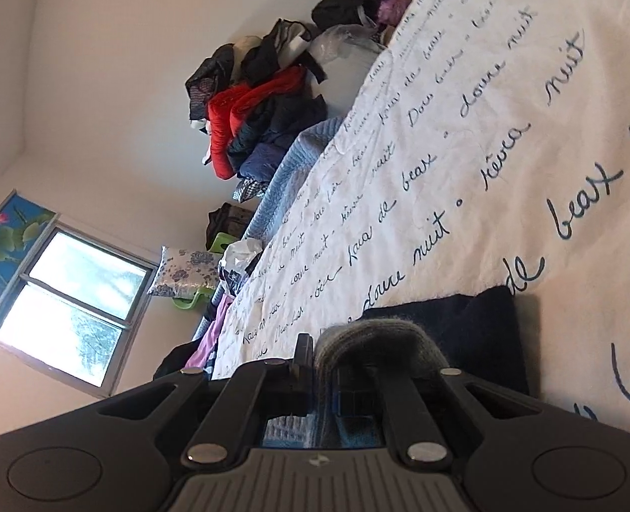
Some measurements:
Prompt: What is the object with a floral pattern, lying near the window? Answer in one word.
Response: Pillow

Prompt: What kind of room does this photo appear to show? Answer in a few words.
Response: A bedroom

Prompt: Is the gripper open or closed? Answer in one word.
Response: Closed

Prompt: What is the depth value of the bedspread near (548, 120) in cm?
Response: 14.4

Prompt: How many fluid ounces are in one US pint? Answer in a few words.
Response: 16 fluid ounces

